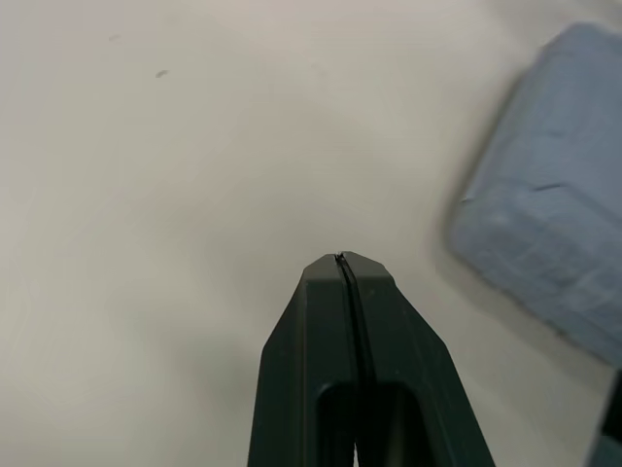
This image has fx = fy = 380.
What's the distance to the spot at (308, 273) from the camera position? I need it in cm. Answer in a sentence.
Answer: The spot at (308, 273) has a depth from the camera of 8.0 cm.
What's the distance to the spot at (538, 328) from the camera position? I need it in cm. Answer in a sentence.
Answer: The spot at (538, 328) has a depth from the camera of 18.5 cm.
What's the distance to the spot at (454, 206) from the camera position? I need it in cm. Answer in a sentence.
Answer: The spot at (454, 206) has a depth from the camera of 20.0 cm.
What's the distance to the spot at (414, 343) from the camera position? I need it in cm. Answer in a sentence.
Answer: The spot at (414, 343) has a depth from the camera of 6.2 cm.
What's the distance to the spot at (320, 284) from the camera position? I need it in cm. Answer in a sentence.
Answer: The spot at (320, 284) has a depth from the camera of 7.3 cm.
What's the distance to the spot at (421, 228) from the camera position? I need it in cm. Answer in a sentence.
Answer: The spot at (421, 228) has a depth from the camera of 19.1 cm.
